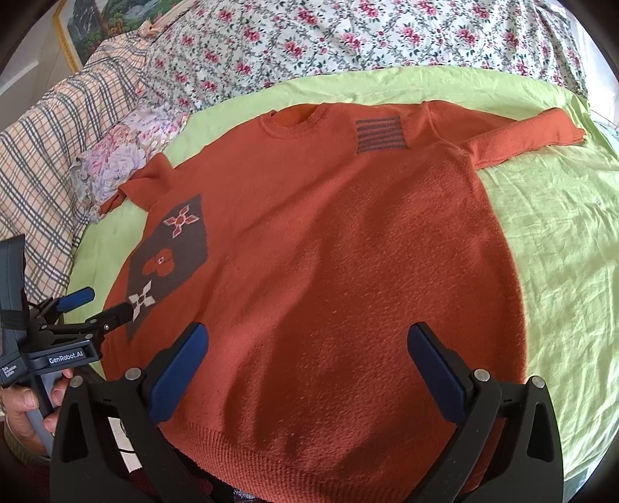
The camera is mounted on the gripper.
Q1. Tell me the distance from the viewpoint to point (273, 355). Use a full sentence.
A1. The camera sees point (273, 355) at a depth of 16.4 cm.

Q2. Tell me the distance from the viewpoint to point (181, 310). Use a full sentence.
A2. The camera sees point (181, 310) at a depth of 21.0 cm.

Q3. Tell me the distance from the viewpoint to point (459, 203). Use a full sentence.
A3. The camera sees point (459, 203) at a depth of 17.4 cm.

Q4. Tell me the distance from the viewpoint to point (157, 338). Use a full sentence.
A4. The camera sees point (157, 338) at a depth of 20.1 cm.

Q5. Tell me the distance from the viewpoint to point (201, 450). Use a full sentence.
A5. The camera sees point (201, 450) at a depth of 12.3 cm.

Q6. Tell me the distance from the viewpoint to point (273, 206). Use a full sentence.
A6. The camera sees point (273, 206) at a depth of 26.8 cm.

